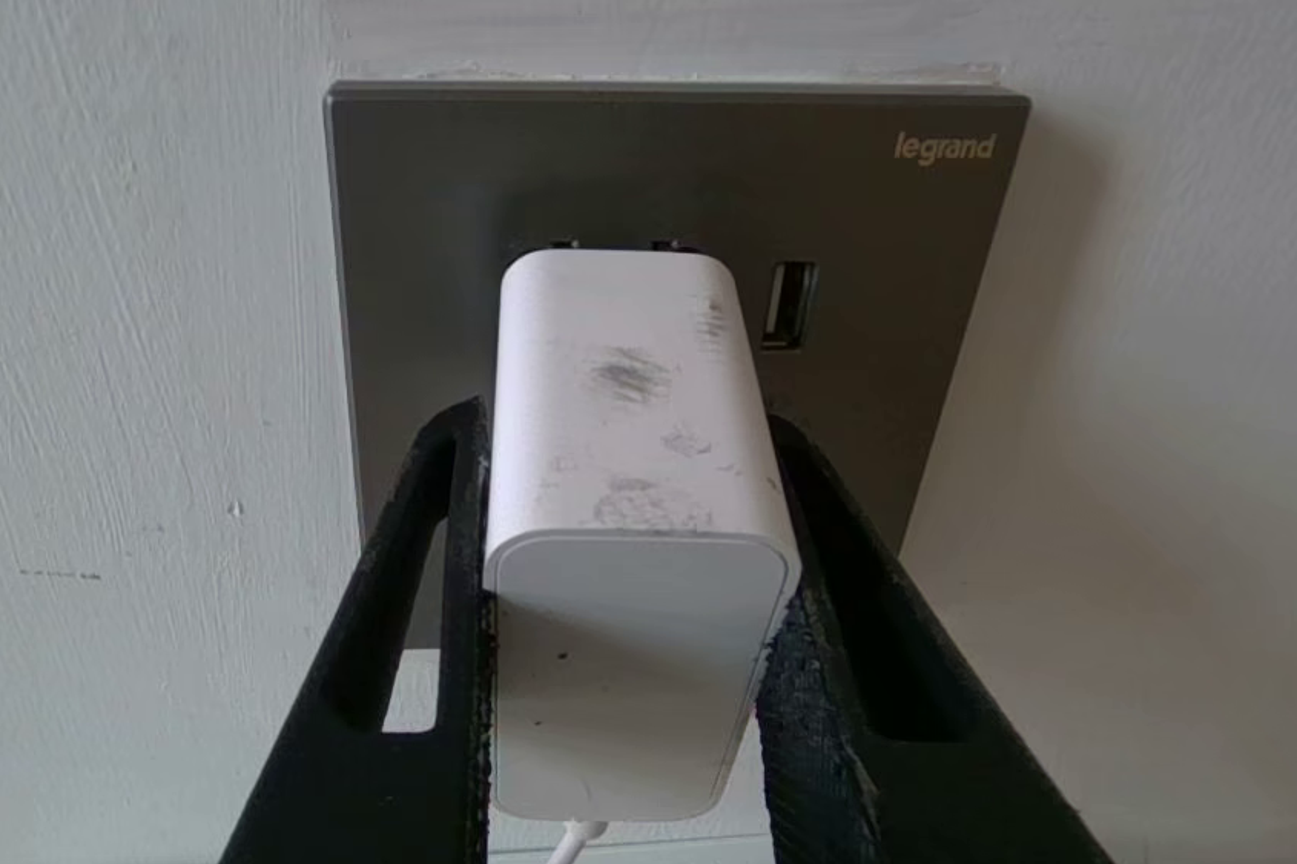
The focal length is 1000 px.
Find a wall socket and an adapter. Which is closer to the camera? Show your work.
Wall socket: at (677, 220), depth ≈ 12.9 cm
Adapter: at (634, 525), depth ≈ 9.3 cm
Compare the depths: 9.3 < 12.9
Answer: adapter
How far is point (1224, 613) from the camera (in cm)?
18.5
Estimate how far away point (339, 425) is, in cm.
15.0
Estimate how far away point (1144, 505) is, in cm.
16.9
